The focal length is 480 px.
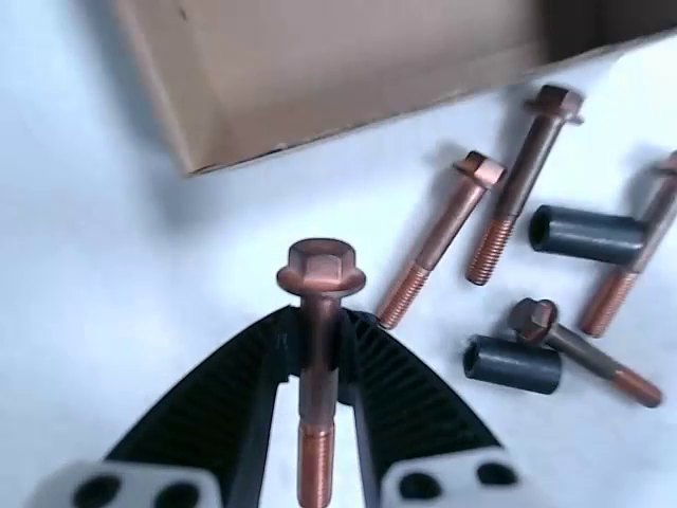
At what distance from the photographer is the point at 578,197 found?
186 millimetres

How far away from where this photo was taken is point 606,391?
0.201m

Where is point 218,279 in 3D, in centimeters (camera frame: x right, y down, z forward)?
(-5.0, 1.1, 19.8)

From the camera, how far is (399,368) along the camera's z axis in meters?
0.109

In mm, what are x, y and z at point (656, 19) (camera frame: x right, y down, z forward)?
(94, -70, 141)

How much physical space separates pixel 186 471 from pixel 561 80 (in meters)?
0.177

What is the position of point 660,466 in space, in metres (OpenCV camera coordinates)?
(0.141, 0.092, 0.207)

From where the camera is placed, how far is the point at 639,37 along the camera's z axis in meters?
0.149

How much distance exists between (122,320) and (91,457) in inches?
2.67

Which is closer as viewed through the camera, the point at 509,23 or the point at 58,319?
the point at 509,23

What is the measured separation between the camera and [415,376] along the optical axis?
0.106 metres

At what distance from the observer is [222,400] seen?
9.5 centimetres

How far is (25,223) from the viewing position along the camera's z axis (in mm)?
196

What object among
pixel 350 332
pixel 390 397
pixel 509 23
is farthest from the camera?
pixel 509 23

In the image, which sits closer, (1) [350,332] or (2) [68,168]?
(1) [350,332]

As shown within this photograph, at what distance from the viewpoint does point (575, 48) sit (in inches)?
6.75

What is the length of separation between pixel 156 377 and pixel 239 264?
0.063 meters

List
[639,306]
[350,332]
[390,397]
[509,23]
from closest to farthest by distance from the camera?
[390,397]
[350,332]
[509,23]
[639,306]

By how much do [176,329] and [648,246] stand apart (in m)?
0.190

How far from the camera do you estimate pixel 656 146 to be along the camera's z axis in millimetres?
181

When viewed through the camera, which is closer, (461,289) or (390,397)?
(390,397)

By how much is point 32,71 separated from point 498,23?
0.176 meters

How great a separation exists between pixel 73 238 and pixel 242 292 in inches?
2.84
